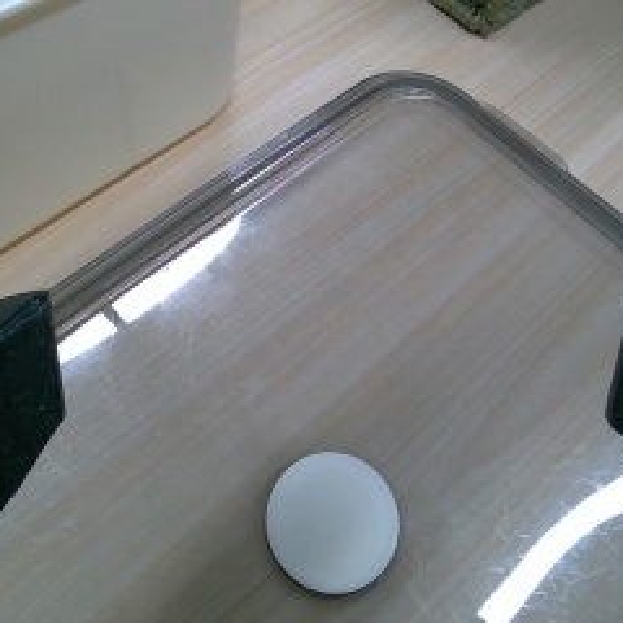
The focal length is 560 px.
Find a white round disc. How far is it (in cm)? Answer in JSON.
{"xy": [330, 512], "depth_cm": 14.6}
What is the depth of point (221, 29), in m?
0.169
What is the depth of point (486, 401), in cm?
16.9
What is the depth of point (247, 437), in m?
0.157
